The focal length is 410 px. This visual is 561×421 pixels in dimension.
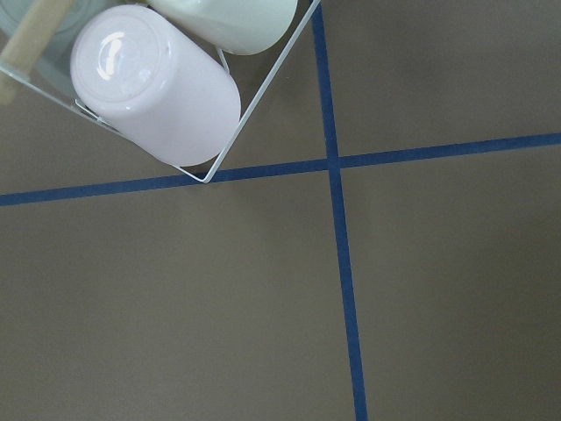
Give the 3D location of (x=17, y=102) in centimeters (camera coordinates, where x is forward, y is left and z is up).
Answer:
(37.0, 24.0, 10.1)

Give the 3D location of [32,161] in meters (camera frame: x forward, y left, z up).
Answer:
(0.368, 0.224, 0.046)

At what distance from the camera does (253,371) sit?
0.35 metres

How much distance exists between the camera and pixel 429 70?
350 millimetres

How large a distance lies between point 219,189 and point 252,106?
0.252 ft

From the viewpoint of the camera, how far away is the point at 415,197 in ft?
1.14

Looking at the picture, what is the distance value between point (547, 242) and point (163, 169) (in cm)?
33.4

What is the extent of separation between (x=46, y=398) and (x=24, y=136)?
23.6 centimetres

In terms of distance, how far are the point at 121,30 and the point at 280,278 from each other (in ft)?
0.74

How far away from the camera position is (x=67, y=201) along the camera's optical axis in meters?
0.36

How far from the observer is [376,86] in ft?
1.16

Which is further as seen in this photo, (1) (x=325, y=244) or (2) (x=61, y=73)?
(1) (x=325, y=244)

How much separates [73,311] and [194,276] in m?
0.11

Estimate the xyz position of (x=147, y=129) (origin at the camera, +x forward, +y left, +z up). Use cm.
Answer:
(21.4, 7.0, 4.4)

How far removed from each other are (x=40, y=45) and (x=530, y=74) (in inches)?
14.27

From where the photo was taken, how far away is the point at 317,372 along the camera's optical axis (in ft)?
1.14

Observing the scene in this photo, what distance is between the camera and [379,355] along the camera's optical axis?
0.35 meters

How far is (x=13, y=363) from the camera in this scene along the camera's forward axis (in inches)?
14.29

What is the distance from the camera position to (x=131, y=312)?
358 millimetres

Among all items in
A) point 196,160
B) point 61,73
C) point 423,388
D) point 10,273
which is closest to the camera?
point 61,73

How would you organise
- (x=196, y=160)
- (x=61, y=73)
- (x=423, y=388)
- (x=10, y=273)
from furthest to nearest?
(x=10, y=273) → (x=423, y=388) → (x=196, y=160) → (x=61, y=73)

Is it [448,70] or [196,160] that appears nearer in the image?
[196,160]
